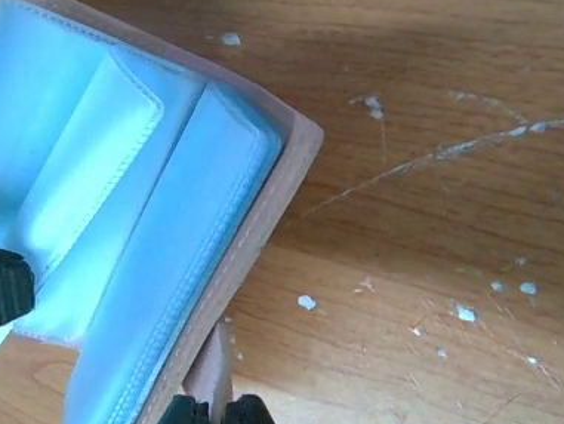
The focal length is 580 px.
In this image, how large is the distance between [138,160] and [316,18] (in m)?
0.064

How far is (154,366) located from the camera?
11.5 centimetres

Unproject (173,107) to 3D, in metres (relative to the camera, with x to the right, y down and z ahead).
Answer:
(-0.026, -0.025, 0.135)

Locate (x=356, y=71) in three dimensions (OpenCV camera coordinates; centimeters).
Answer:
(1.9, -3.7, 15.8)

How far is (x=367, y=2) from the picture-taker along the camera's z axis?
156 mm

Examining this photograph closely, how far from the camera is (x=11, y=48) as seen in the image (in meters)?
0.127

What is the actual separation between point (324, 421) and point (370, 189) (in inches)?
2.56

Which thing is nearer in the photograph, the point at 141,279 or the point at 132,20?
the point at 141,279

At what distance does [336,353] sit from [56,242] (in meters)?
0.080

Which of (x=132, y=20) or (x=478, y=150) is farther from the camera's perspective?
(x=132, y=20)

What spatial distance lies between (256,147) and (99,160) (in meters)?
0.047

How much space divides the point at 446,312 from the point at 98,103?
9.9cm

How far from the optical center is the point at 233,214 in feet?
0.352

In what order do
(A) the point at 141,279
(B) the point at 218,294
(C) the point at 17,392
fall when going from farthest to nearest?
(C) the point at 17,392
(A) the point at 141,279
(B) the point at 218,294

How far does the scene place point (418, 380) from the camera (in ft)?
0.497

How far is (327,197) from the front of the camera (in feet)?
0.528

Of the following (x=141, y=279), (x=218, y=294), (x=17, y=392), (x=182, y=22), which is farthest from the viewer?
(x=17, y=392)

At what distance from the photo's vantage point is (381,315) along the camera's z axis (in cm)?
15.5

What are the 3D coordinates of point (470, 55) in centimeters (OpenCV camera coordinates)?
(4.5, -3.8, 14.6)

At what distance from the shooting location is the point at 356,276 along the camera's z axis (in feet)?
0.518

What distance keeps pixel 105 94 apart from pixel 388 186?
0.075 m

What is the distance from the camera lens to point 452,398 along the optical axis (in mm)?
148

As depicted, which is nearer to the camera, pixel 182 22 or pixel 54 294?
pixel 54 294
